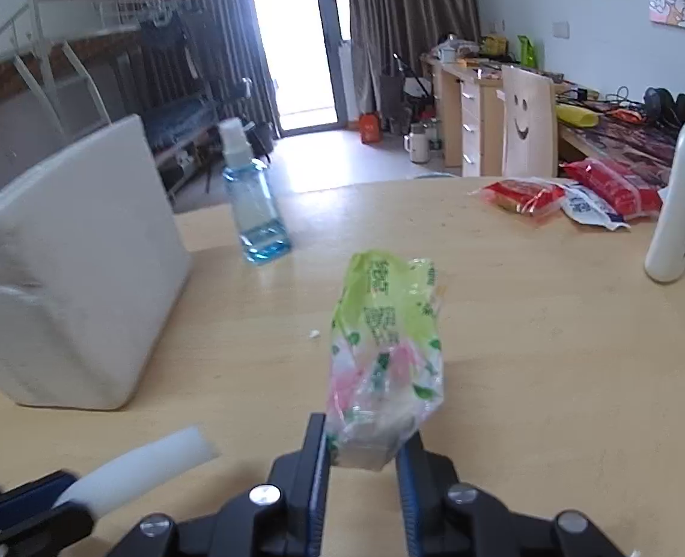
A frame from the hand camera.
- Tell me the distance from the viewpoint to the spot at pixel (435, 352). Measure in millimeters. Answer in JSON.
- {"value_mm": 108}
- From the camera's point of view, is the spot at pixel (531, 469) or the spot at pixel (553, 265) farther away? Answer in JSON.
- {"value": "spot at pixel (553, 265)"}
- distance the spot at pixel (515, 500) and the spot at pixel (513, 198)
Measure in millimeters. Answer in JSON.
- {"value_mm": 279}
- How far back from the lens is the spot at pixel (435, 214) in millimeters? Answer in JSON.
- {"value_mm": 347}
